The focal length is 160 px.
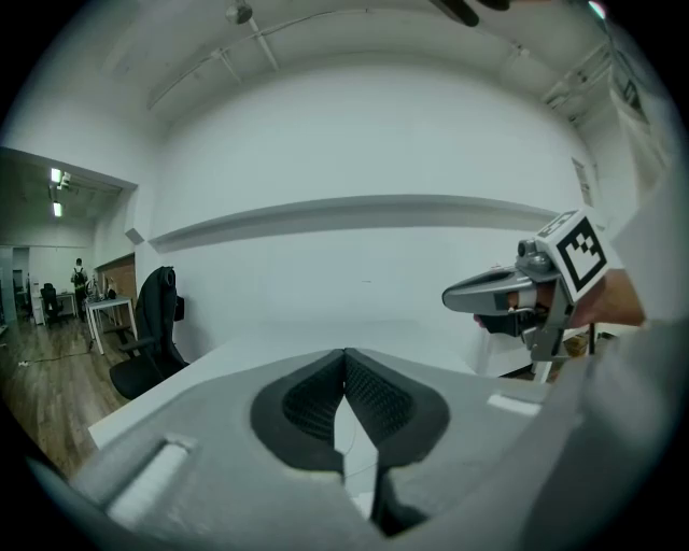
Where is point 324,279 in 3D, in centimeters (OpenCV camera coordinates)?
(-12.6, 4.1, 107.4)

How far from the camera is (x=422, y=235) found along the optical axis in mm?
980

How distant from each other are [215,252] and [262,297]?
60.8 centimetres

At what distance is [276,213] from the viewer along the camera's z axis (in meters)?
1.074

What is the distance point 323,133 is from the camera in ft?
2.822

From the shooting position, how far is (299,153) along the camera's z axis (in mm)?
888

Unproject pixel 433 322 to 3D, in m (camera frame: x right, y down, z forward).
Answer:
(0.605, 0.332, 0.987)

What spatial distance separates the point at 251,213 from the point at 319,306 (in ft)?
2.648

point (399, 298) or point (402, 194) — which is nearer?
point (402, 194)

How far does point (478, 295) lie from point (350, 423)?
37.1 centimetres

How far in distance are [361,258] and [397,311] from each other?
1.386 feet

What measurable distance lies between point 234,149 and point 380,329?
1.671 meters

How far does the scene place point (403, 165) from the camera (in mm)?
816

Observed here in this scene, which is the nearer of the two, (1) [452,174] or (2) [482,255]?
(1) [452,174]

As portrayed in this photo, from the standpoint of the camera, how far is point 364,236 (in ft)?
3.376

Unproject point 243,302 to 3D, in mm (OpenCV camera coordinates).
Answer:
(-793, 238, 1163)

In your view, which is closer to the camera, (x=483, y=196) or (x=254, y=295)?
(x=483, y=196)

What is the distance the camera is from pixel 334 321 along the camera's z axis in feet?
3.516

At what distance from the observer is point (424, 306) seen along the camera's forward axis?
3.263ft

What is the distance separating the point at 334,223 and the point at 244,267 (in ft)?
2.517

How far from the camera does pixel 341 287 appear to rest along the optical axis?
3.483ft
